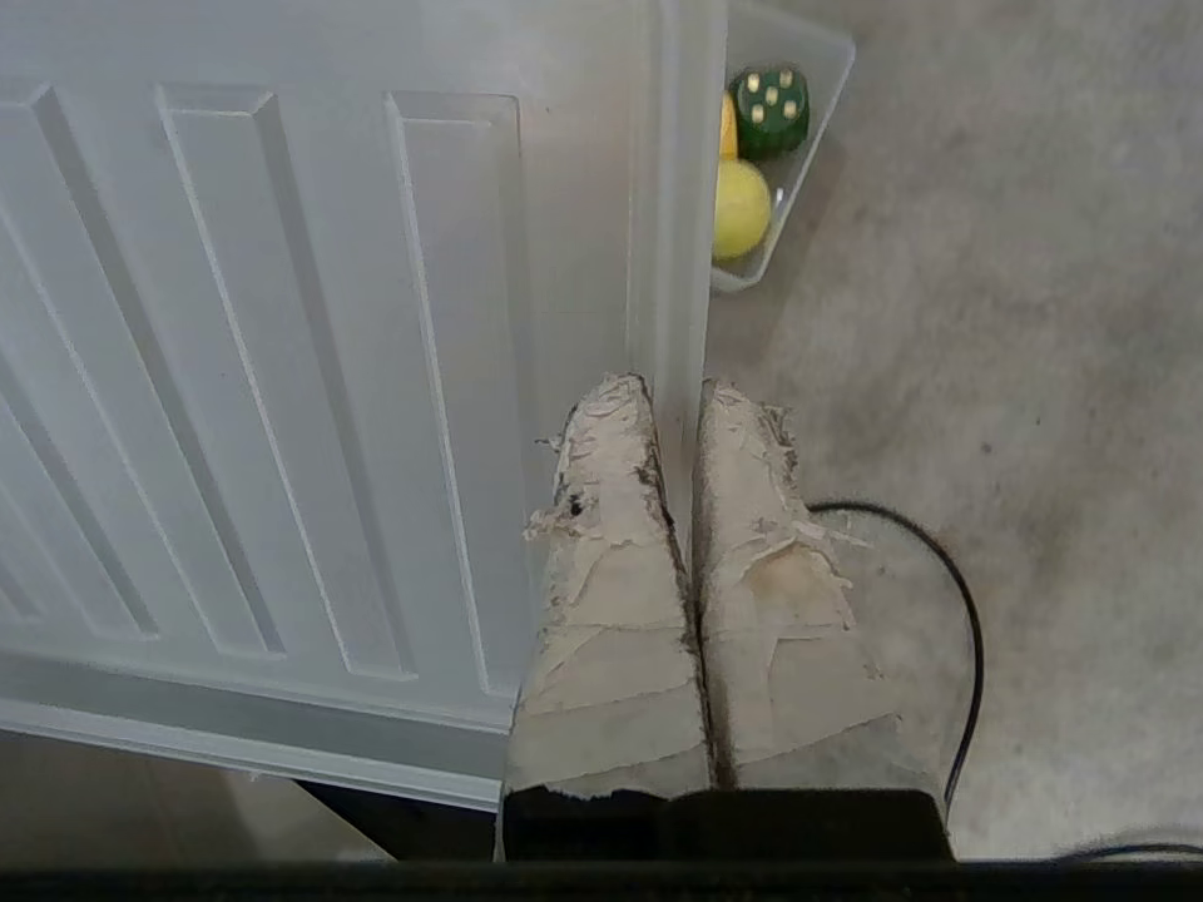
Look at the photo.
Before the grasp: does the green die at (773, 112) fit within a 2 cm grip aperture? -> nope
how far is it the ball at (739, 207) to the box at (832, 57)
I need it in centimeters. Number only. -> 11.1
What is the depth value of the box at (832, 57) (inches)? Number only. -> 20.3
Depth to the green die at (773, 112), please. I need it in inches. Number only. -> 21.1
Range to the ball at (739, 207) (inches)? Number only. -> 20.9
